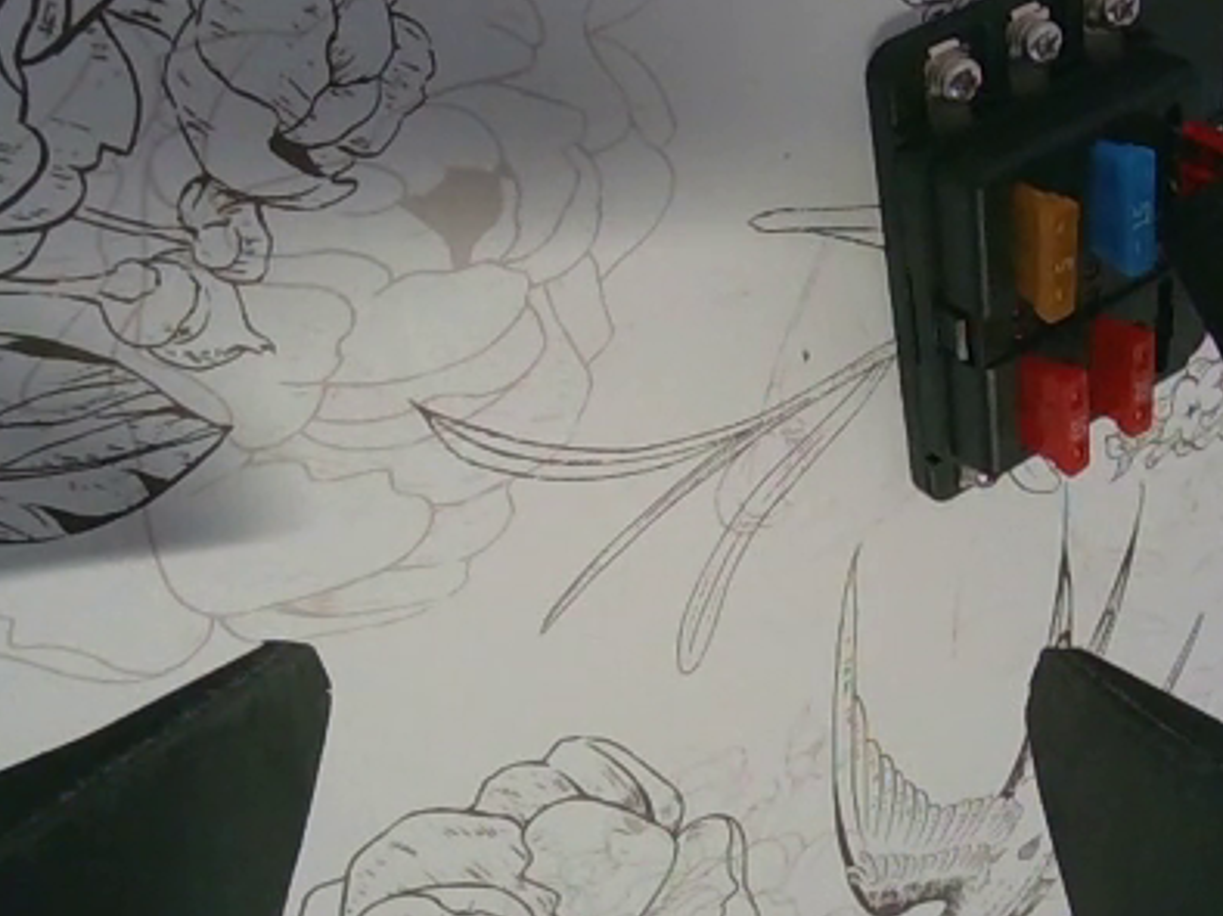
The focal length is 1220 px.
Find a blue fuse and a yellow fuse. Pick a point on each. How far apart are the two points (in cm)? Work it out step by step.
Blue fuse: at (1125, 169), depth ≈ 17.2 cm
Yellow fuse: at (1047, 222), depth ≈ 17.2 cm
Gap in the image plane ≈ 1.4 cm
Depth gap = 17.2 - 17.2 = 0.0 cm
Distance = √(gap in the image plane² + depth gap²) = √(1.4² + 0.0²) = 1.4 cm
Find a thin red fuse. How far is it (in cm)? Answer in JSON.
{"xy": [1053, 411], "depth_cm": 19.4}
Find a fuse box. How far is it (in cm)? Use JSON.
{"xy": [1035, 107], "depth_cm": 17.7}
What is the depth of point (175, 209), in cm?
13.8
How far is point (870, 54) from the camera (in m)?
0.175
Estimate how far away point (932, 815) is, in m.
0.292
